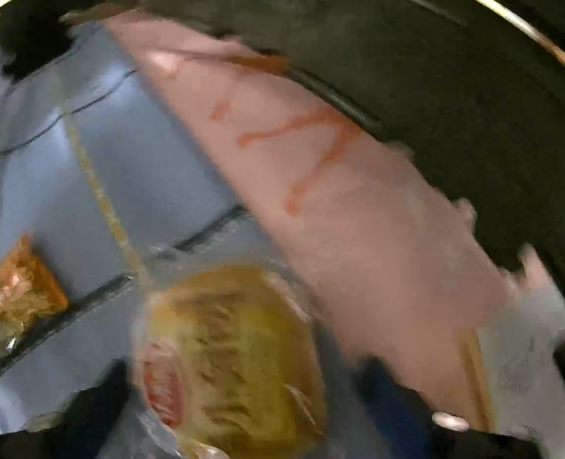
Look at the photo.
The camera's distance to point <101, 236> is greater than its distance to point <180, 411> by 0.062 metres.
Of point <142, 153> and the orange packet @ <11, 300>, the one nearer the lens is the orange packet @ <11, 300>.
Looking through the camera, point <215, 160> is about 0.174 metres away.
